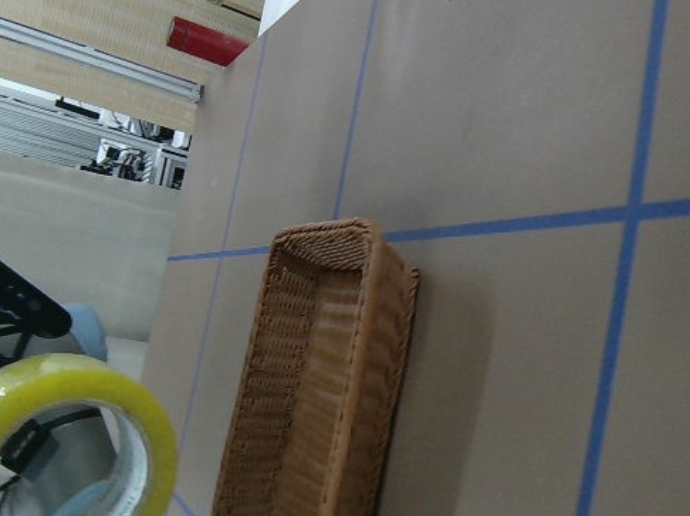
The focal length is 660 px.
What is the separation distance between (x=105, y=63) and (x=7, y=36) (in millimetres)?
190

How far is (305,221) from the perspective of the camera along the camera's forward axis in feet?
2.72

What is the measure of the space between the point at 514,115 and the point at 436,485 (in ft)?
0.97

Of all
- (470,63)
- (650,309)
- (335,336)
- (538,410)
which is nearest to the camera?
(650,309)

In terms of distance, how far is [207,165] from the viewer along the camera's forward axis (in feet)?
4.36

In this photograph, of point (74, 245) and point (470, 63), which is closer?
point (470, 63)

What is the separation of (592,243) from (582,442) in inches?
4.94

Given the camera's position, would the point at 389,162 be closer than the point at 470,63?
No

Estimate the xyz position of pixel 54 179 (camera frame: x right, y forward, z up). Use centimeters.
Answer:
(-84.0, 186.7, 22.8)

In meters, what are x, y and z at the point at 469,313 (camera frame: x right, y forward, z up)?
(0.097, 0.517, -0.044)

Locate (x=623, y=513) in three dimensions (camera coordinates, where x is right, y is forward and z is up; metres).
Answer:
(0.154, 0.364, -0.141)

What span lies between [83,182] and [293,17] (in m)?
1.11

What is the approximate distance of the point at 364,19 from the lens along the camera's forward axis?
0.81 meters

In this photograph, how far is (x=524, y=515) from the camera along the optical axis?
425 mm

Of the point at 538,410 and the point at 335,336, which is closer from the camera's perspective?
the point at 538,410

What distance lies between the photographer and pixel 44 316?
0.47m

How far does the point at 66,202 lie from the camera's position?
187.9 cm

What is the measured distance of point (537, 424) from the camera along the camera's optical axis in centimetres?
43.3

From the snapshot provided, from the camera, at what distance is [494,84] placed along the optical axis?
21.74 inches

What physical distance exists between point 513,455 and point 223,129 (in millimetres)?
980

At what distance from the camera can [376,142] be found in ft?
2.34

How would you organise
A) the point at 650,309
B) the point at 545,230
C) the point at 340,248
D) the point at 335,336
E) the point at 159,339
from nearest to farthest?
the point at 650,309 < the point at 545,230 < the point at 340,248 < the point at 335,336 < the point at 159,339

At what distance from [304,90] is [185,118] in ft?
3.80
